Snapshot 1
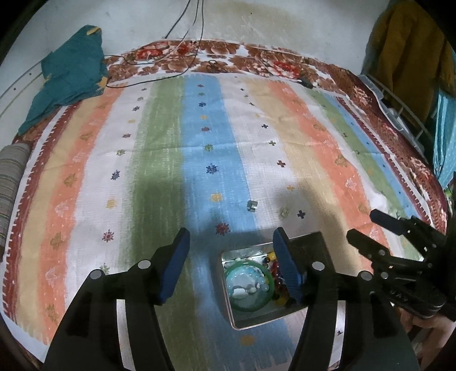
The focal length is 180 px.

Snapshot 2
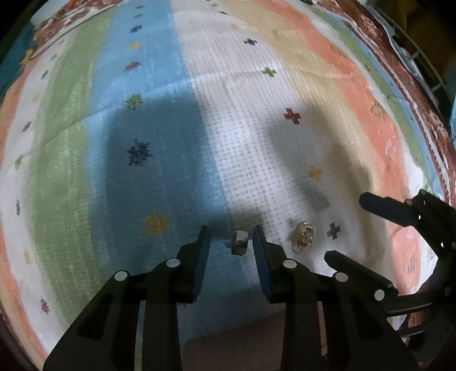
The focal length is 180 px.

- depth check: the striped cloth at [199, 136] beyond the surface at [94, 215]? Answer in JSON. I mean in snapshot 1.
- {"estimate": true}
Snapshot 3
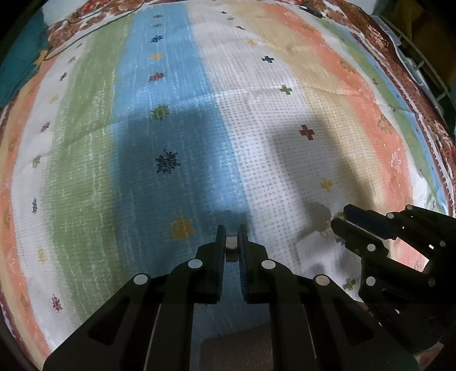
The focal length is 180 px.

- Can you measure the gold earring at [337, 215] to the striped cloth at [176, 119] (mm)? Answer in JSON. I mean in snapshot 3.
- {"estimate_mm": 176}
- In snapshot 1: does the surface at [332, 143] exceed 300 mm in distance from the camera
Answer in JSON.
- {"estimate": true}
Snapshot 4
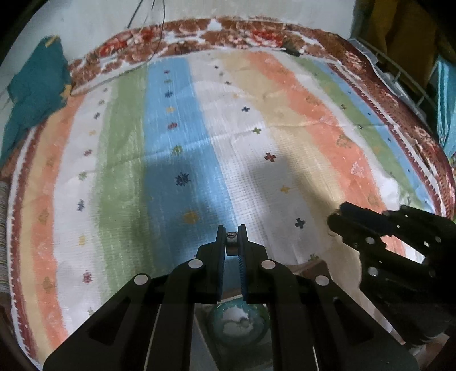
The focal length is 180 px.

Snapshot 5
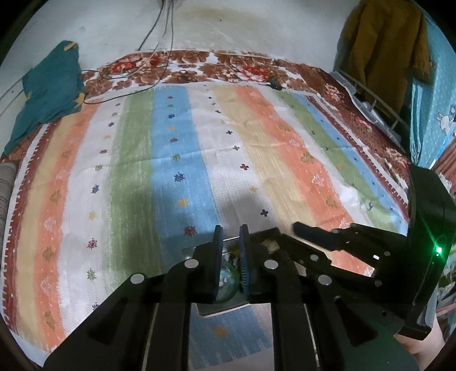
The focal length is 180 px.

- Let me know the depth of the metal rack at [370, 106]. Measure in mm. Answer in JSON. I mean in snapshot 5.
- {"estimate_mm": 794}
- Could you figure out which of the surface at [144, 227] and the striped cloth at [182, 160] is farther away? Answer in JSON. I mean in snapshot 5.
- {"estimate": "striped cloth at [182, 160]"}
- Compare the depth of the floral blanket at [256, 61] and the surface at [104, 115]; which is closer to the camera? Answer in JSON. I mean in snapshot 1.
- {"estimate": "surface at [104, 115]"}
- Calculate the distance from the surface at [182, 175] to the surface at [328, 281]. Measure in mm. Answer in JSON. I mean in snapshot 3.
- {"estimate_mm": 129}
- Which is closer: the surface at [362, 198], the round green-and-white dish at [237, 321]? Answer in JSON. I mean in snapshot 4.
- {"estimate": "round green-and-white dish at [237, 321]"}
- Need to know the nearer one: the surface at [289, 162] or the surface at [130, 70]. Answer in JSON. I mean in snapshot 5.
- {"estimate": "surface at [289, 162]"}
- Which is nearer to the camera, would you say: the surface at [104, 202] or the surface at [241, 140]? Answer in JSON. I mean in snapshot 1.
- {"estimate": "surface at [104, 202]"}
